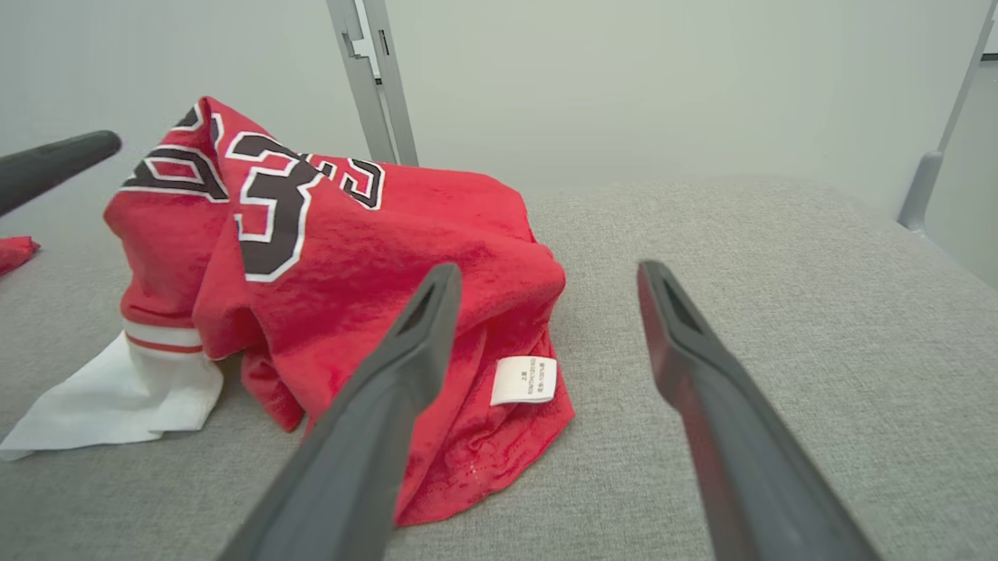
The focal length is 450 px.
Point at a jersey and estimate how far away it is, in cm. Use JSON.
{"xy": [285, 242], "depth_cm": 19.4}
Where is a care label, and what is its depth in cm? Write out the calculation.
Location: (522, 380)
Edges: (494, 381), (556, 378)
Size in pixels = √((556 − 494)² + (381 − 378)²) = 62 px
Actual size ≈ 3.0 cm
Distance from the camera = focal length × actual size ÷ size in pixels = 450 × 3.0 ÷ 62 = 21.8 cm
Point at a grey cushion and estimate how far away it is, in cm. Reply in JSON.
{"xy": [945, 410], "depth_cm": 21.5}
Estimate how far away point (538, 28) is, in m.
0.665
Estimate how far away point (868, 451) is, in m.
0.200
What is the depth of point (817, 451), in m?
0.200
